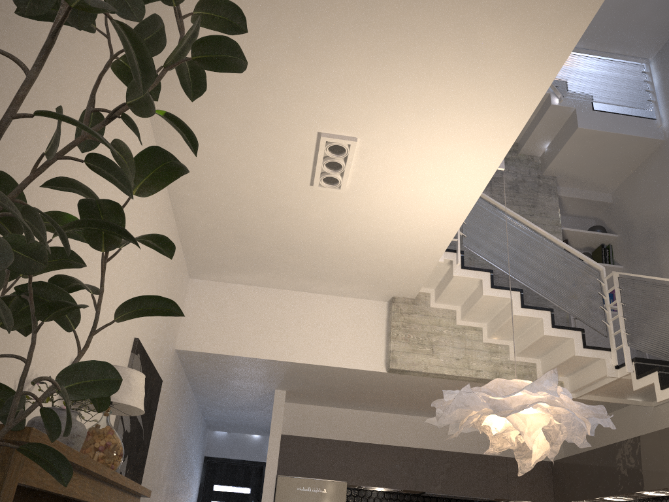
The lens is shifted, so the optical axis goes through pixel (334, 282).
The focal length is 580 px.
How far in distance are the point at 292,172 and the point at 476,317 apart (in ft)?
9.31

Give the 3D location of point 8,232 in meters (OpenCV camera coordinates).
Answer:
(-0.80, -0.12, 1.42)

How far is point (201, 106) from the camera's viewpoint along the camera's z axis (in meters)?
3.85

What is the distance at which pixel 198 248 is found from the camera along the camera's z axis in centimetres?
570

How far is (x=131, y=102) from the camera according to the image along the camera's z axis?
1.39 meters

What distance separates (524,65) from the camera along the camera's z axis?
333cm

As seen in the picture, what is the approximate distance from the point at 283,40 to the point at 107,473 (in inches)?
96.0

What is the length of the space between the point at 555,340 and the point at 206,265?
11.9ft

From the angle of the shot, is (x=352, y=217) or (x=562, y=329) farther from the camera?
(x=562, y=329)

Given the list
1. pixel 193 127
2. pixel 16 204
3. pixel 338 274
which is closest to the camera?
pixel 16 204

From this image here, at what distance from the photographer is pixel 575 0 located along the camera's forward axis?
9.60 feet

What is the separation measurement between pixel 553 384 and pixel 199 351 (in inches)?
153

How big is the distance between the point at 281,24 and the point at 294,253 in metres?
2.70

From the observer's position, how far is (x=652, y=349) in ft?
16.0

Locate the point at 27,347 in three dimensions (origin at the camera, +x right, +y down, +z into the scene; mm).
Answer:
(-1333, 280, 2514)

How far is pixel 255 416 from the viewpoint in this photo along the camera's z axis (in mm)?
8834

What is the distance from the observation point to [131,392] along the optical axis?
3.09 metres

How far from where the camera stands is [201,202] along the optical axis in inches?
195

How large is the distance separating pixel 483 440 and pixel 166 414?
14.2 feet

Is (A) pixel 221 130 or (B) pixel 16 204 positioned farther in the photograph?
(A) pixel 221 130

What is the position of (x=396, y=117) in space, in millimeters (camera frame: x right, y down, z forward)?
(406, -1084, 3807)

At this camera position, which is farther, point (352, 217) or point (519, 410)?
point (352, 217)

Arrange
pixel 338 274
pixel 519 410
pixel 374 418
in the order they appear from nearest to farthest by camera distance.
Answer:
1. pixel 519 410
2. pixel 338 274
3. pixel 374 418
